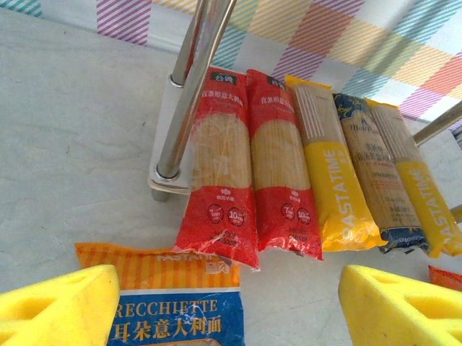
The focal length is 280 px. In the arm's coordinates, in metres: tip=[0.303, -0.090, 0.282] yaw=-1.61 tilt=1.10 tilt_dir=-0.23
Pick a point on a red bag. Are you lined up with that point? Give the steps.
Red bag: pixel (286, 212)
Going straight down, the gripper lands at: (146, 339)
Offset right in the image ≈ 0.129 m
Offset up in the image ≈ 0.125 m
Image right, in the arm's axes = (cos(yaw), sin(yaw)) = (cos(-1.61), sin(-1.61)) = (-0.039, -0.999)
Image up, in the arm's axes = (-sin(yaw), cos(yaw)) = (0.999, -0.039)
Move = offset right × image right + offset up × image up = 0.129 × (-0.039, -0.999) + 0.125 × (0.999, -0.039) = (0.120, -0.134) m
Target = tip + move = (0.303, -0.090) + (0.120, -0.134) = (0.423, -0.224) m
Distance to move = √(0.120² + (-0.134)²) = 0.180 m
Lined up (within 0.02 m)? 0.180 ≥ 0.02, so no
